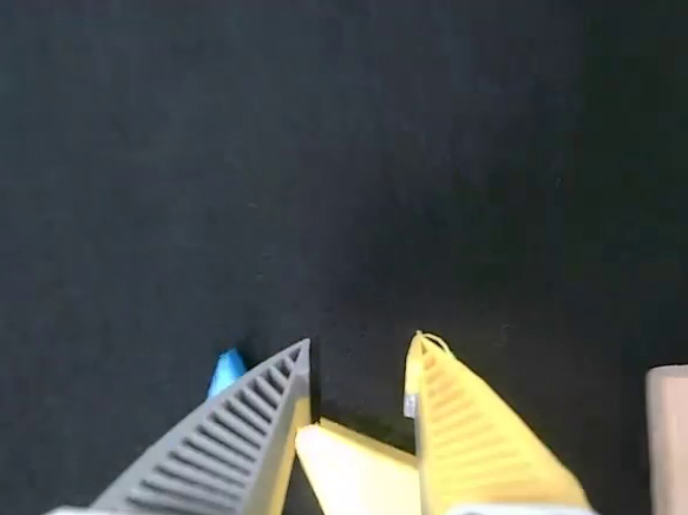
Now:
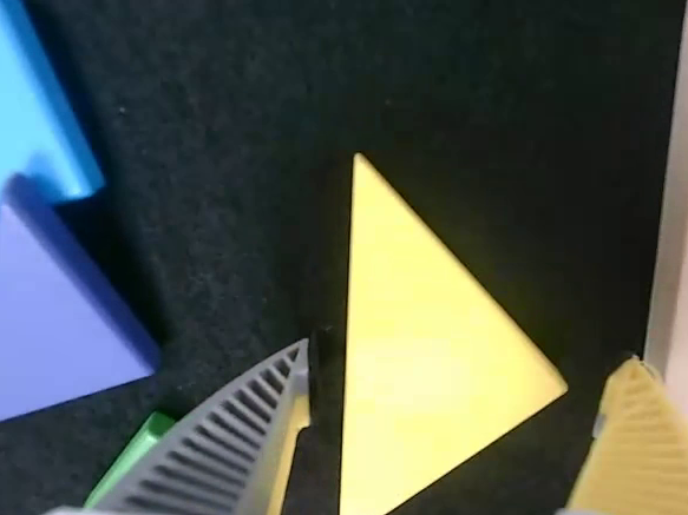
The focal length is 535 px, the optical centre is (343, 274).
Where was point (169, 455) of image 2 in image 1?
on the gripper
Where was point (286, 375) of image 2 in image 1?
on the gripper
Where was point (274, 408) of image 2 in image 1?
on the gripper
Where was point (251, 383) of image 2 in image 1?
on the gripper
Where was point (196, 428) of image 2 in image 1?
on the gripper
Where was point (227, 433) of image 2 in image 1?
on the gripper
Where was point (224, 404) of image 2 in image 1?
on the gripper
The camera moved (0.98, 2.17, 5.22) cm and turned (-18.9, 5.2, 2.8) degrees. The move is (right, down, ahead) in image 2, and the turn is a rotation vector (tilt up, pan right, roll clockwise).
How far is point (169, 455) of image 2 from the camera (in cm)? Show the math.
In image 1: it moves with the camera, so can't triangulate
Depth by eye ≈ 8.9 cm
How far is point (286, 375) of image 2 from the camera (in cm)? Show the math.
In image 1: it moves with the camera, so can't triangulate
Depth by eye ≈ 11.3 cm
